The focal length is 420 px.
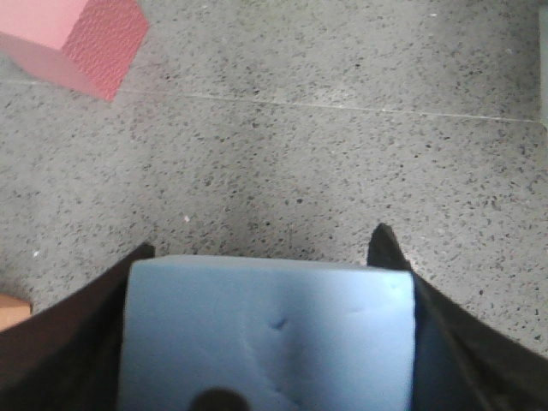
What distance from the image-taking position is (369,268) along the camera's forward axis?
0.094 meters

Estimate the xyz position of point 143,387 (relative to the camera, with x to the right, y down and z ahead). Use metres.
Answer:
(-0.026, 0.039, 0.083)

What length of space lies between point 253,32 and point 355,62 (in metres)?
0.071

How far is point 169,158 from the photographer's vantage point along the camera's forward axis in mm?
264

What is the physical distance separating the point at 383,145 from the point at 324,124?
38 mm

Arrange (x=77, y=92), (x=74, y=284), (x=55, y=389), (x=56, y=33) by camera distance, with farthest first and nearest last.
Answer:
1. (x=77, y=92)
2. (x=74, y=284)
3. (x=56, y=33)
4. (x=55, y=389)

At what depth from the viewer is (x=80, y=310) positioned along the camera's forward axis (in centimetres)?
7.8

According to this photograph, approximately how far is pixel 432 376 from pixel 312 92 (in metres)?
0.210

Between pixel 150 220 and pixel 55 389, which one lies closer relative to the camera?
pixel 55 389

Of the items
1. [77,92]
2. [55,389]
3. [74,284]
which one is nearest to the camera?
[55,389]

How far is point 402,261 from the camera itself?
0.348 ft

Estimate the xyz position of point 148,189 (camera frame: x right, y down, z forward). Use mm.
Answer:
(-78, 2, 260)

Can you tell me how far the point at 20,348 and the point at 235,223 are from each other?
0.606 feet

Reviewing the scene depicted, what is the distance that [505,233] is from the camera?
9.31 inches

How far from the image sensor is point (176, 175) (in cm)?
26.1

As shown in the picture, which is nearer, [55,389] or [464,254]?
[55,389]

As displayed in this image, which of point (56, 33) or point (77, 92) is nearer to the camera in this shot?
point (56, 33)

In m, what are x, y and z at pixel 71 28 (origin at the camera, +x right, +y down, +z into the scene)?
(-0.107, -0.083, 0.223)

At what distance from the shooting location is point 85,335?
7.6cm

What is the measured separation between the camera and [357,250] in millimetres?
240

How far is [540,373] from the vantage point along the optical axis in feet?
0.214

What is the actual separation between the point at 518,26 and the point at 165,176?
24.2 cm

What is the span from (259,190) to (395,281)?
170 mm
